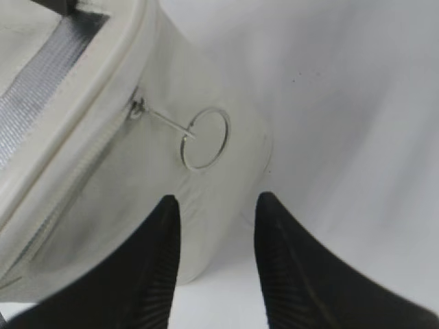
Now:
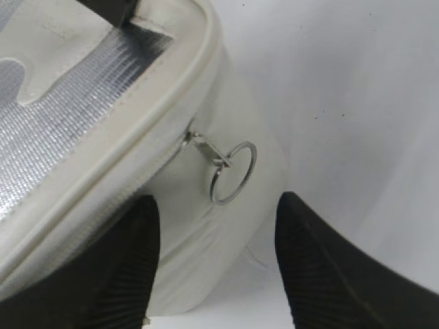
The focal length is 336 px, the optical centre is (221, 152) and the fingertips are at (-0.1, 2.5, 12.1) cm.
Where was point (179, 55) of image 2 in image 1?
[114, 29]
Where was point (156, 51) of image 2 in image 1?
[96, 30]
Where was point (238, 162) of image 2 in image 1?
[206, 128]
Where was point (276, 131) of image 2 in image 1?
[255, 98]
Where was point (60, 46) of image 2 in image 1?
[20, 42]
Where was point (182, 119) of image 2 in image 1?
[123, 89]
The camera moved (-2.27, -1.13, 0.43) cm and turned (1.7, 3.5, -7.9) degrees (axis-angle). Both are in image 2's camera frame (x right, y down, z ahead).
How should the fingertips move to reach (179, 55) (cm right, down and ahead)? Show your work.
Match in image 1: (114, 29)
Lens distortion: small
Without the rotation = (114, 29) rotated by (-1.7, -3.5, 7.9) degrees = (110, 23)
Parallax in x = 110 - 179 = -69 px
Pixels from centre = 110 - 221 = -111 px
Depth = (focal length * move right - pixels from centre * move ahead) / parallax = (336 * (-2.27) - (-111) * 0.43) / (-69) = (-762.72 - (-47.73)) / (-69) = -714.99 / (-69) = 10.4 cm
Right of the camera = (x - centre x) * depth / focal length = (179 - 221) * 10.4 / 336 = -1.3 cm
Down from the camera = (y - centre y) * depth / focal length = (55 - 152) * 10.4 / 336 = -3.0 cm
From the fingertips = (right, down, depth) - fingertips = (-1.3, -3.0, 10.4) - (-0.1, 2.5, 12.1) = (-1.2, -5.5, -1.7) cm
Would the fingertips close on that exact spot? no
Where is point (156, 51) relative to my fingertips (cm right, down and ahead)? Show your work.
Match in image 1: (96, 30)
Lens distortion: small
Without the rotation = (96, 30) rotated by (-1.7, -3.5, 7.9) degrees = (91, 21)
Parallax in x = 91 - 156 = -65 px
Pixels from centre = 91 - 221 = -130 px
Depth = (focal length * move right - pixels from centre * move ahead) / parallax = (336 * (-2.27) - (-130) * 0.43) / (-65) = (-762.72 - (-55.9)) / (-65) = -706.82 / (-65) = 10.9 cm
Right of the camera = (x - centre x) * depth / focal length = (156 - 221) * 10.9 / 336 = -2.1 cm
Down from the camera = (y - centre y) * depth / focal length = (51 - 152) * 10.9 / 336 = -3.3 cm
From the fingertips = (right, down, depth) - fingertips = (-2.1, -3.3, 10.9) - (-0.1, 2.5, 12.1) = (-2.0, -5.8, -1.2) cm
Would the fingertips close on that exact spot? no
